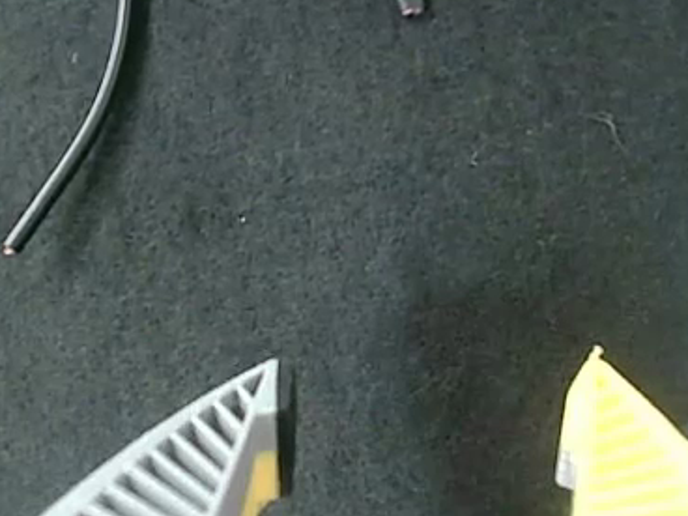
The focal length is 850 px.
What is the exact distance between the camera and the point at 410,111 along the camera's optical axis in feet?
0.521

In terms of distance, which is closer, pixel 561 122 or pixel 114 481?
pixel 114 481

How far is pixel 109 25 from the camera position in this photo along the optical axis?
0.178 meters

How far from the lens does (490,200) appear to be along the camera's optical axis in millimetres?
153

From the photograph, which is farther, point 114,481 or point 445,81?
point 445,81

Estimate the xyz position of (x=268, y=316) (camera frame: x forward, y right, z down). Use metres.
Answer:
(0.161, -0.014, 0.011)

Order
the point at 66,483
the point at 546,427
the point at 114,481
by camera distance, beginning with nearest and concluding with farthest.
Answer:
the point at 114,481 < the point at 546,427 < the point at 66,483

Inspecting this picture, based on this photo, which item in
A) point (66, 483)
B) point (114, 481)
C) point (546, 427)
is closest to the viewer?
point (114, 481)

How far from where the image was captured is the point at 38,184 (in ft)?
0.581

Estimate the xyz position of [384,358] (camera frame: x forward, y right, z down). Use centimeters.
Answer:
(15.5, 0.7, 1.8)

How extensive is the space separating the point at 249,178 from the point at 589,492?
91 mm

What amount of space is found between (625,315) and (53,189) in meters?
0.110

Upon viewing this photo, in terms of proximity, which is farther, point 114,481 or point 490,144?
point 490,144

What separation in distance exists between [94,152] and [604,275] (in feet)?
0.338

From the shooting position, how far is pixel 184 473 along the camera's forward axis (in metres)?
0.102

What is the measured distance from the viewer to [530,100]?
15.3 cm

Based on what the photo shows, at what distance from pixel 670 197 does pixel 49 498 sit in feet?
0.423

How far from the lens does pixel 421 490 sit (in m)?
0.150

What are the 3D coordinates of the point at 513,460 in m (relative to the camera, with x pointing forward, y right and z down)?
(0.147, 0.029, 0.035)

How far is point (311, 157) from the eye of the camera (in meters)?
0.163

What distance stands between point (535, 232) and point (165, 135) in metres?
0.076

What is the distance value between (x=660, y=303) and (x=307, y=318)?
0.062m

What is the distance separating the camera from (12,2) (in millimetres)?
185
